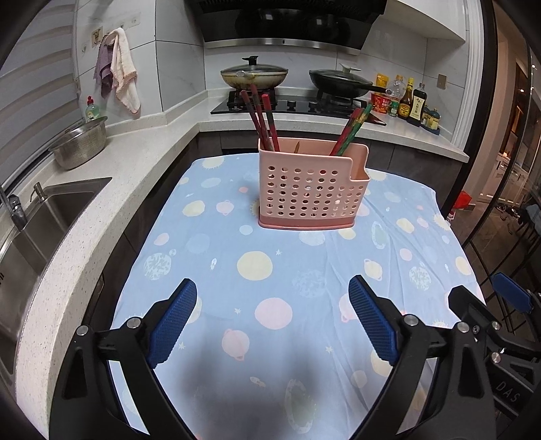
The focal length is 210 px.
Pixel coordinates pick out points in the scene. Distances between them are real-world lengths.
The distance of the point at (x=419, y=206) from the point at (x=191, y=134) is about 72.6 cm.
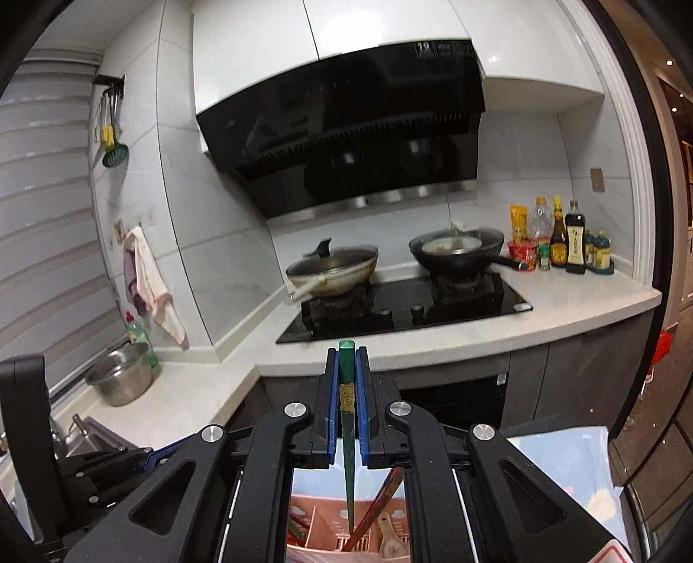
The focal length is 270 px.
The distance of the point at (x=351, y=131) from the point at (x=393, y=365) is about 69.6 cm.
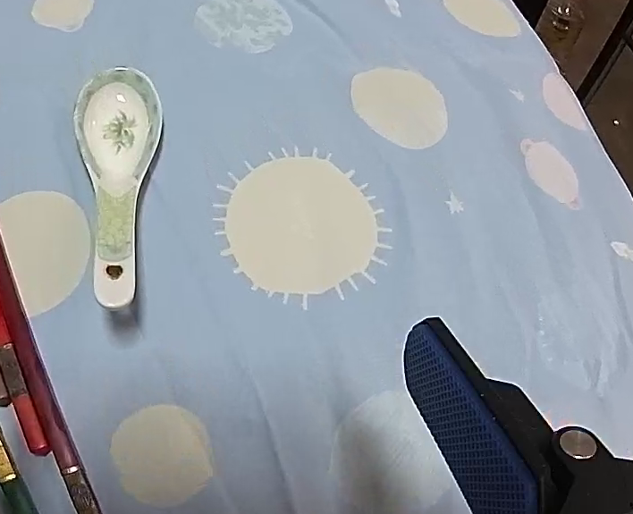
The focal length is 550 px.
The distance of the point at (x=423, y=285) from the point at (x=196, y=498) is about 11.5 cm.
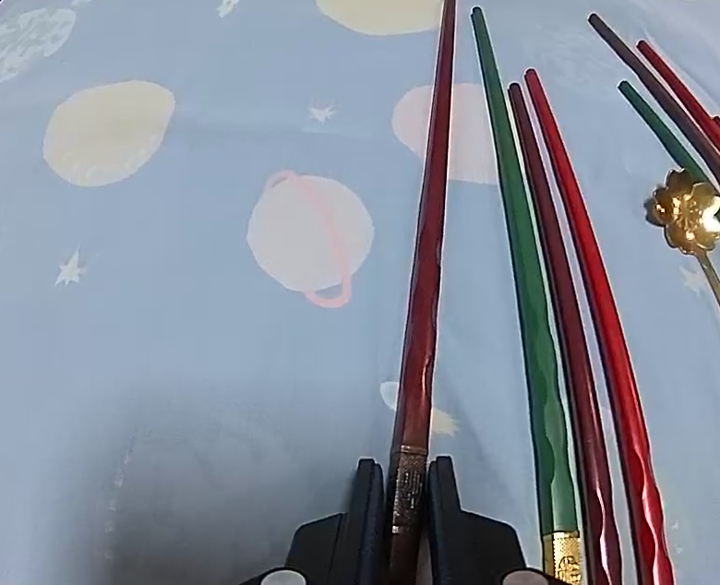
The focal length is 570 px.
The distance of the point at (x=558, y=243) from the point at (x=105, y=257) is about 12.9 cm.
